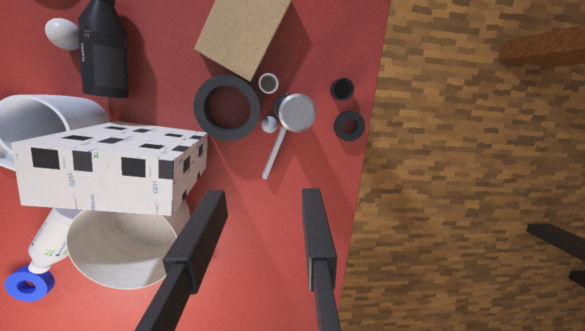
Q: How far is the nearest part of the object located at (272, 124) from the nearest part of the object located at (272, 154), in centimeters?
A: Approximately 0.8 centimeters
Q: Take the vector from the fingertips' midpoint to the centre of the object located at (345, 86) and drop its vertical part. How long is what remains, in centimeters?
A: Approximately 16.0 centimeters
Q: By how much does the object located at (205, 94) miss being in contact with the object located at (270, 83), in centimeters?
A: Approximately 1.1 centimeters
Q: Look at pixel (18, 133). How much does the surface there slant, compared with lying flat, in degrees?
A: Approximately 89 degrees
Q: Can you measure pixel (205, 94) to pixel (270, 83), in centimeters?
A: Approximately 11.9 centimeters
